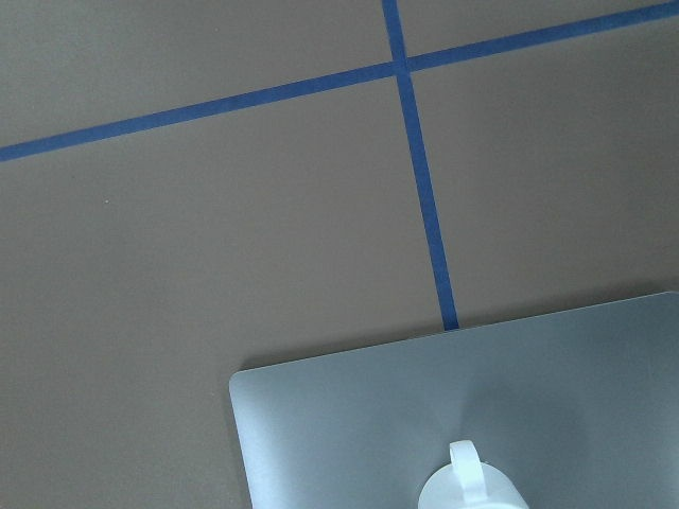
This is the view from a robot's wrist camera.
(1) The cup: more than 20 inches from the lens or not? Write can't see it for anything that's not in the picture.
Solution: No.
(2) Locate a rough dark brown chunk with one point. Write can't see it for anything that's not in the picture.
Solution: can't see it
